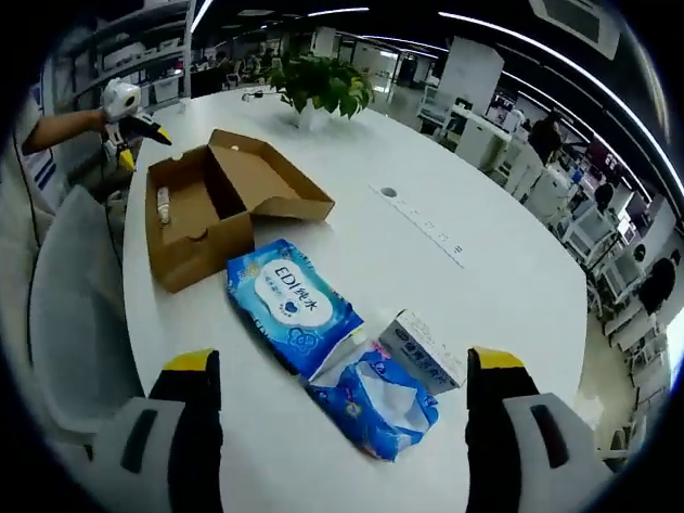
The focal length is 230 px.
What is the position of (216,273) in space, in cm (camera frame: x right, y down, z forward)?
(-19.4, 2.7, 31.4)

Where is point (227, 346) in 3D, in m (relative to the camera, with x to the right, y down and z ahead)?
(-0.148, 0.116, 0.251)

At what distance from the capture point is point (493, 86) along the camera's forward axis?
3.151 metres

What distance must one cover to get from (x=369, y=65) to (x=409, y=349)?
6713 millimetres

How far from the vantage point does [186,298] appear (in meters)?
0.278

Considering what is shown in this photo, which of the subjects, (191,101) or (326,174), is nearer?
(326,174)

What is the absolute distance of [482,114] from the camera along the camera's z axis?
3.692m

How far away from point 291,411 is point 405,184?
55.8 cm

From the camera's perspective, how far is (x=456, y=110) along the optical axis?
244.9 centimetres

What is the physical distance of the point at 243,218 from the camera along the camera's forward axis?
0.283m

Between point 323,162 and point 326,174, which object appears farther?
point 323,162

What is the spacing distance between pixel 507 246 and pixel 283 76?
0.852 metres

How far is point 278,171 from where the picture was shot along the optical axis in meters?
0.478

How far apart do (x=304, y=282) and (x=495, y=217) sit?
23.52 inches

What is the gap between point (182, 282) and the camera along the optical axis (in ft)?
0.900

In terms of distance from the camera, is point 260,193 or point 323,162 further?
point 323,162

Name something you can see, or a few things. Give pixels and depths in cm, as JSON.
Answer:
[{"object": "small carton", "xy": [424, 353], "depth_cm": 22.9}, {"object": "blue wipes pack", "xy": [294, 306], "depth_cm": 25.9}, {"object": "crumpled blue packet", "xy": [374, 400], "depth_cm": 18.6}]

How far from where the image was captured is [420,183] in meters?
0.586
